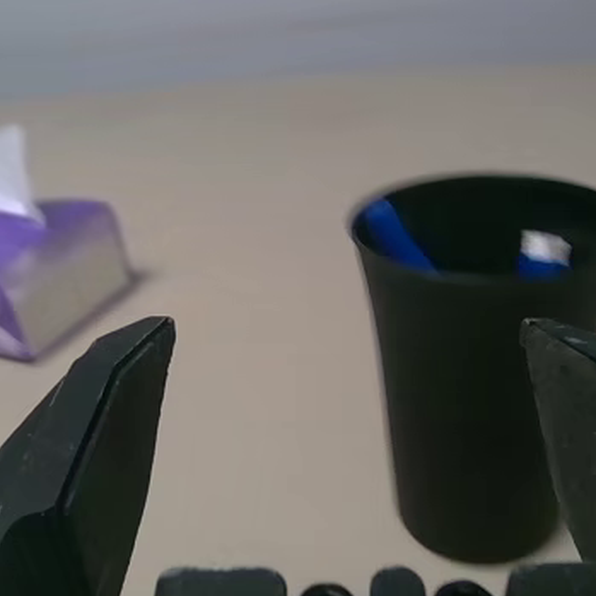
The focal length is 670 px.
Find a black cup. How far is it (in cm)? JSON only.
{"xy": [470, 470], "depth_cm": 20.6}
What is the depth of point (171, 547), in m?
0.246
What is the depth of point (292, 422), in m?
0.304
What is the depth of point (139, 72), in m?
1.525
